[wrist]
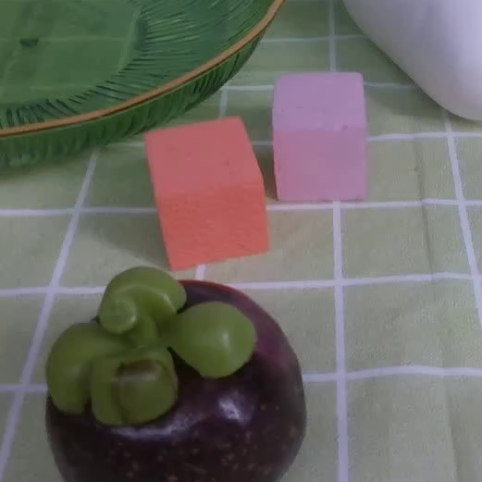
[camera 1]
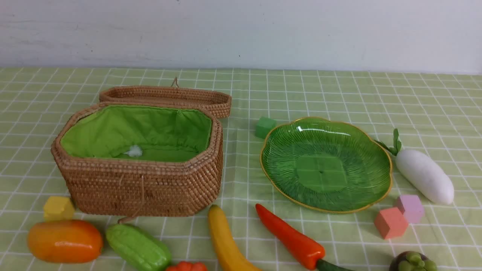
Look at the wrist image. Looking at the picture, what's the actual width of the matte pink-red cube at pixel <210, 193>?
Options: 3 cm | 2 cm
3 cm

